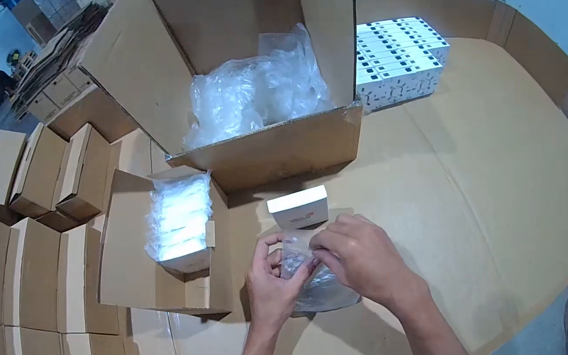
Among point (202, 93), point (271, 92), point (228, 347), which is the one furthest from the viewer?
point (271, 92)

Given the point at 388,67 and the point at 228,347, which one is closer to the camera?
the point at 228,347

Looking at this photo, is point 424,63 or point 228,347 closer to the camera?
point 228,347

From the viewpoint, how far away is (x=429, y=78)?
50.8 cm

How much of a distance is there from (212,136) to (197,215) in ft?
0.55

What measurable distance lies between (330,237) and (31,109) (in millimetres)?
3590

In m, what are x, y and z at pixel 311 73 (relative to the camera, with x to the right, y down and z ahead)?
(0.062, -0.226, 0.544)

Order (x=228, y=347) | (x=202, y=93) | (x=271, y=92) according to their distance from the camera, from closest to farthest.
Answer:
(x=228, y=347)
(x=202, y=93)
(x=271, y=92)

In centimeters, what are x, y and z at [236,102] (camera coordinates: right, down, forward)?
(-9.5, -15.7, 53.0)

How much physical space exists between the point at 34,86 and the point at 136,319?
3206mm

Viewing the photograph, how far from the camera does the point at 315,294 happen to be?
346 mm

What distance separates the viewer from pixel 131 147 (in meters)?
0.60

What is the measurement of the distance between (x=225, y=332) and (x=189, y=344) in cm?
7.4

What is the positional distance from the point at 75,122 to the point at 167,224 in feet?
1.65

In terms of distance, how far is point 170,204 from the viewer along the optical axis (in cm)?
39.5

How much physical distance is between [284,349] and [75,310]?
1.258ft

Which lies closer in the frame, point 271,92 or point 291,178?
point 291,178

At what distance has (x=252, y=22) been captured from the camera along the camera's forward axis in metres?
0.50

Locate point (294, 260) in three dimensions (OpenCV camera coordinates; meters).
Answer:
(0.016, 0.116, 0.360)

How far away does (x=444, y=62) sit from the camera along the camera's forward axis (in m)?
0.56

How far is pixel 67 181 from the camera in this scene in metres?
0.47

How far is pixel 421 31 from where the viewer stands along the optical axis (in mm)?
553

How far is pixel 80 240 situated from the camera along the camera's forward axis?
39.7cm
